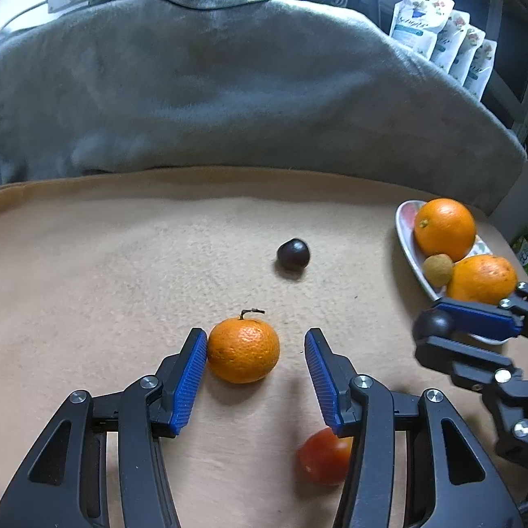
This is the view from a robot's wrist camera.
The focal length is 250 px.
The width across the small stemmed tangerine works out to 3.8 centimetres.
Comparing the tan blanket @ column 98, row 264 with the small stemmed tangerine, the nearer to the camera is the small stemmed tangerine.
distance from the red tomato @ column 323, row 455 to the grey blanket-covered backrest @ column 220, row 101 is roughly 23.6 centimetres
